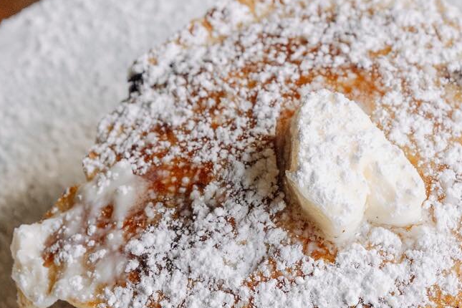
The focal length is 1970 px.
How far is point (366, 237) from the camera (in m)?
0.44
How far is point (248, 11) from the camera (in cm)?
50.1
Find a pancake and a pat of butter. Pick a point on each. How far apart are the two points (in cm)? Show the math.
Pancake: at (379, 290), depth ~ 43.8 cm
Pat of butter: at (349, 170), depth ~ 43.4 cm
Gap across the image ~ 2.7 cm
Depth gap = 43.8 - 43.4 = 0.4 cm
Distance = sqrt(gap across the image**2 + depth gap**2) = sqrt(2.7**2 + 0.4**2) = 2.7 cm
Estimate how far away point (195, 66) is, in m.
0.48
